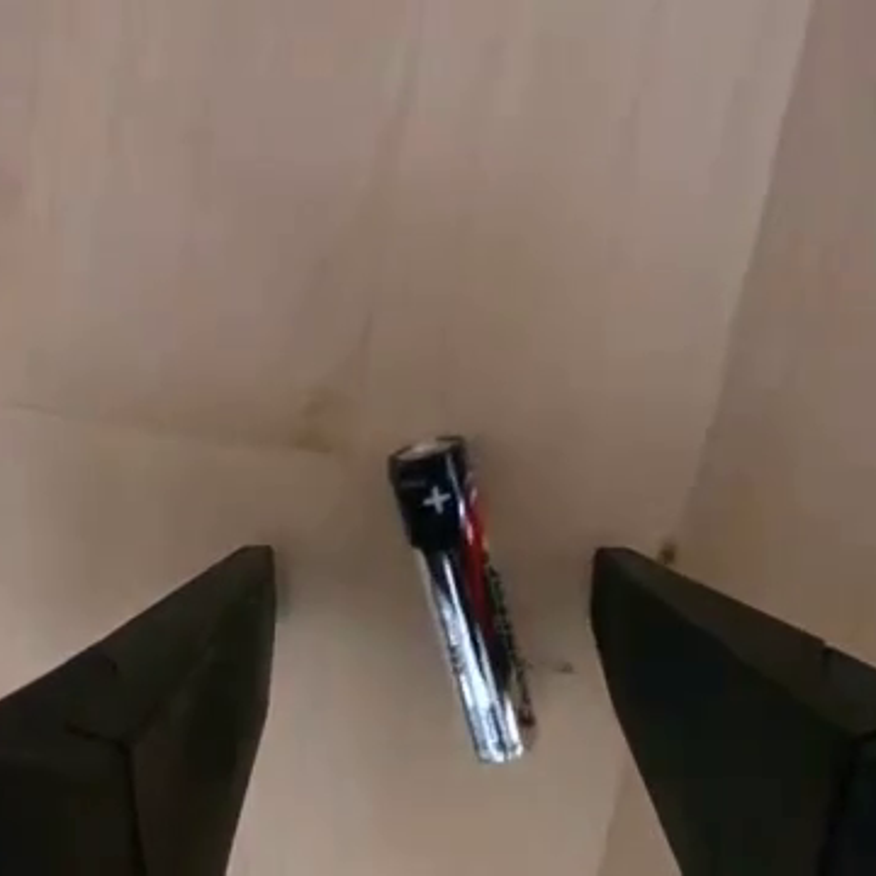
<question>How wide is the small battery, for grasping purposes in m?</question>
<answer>About 0.010 meters.</answer>
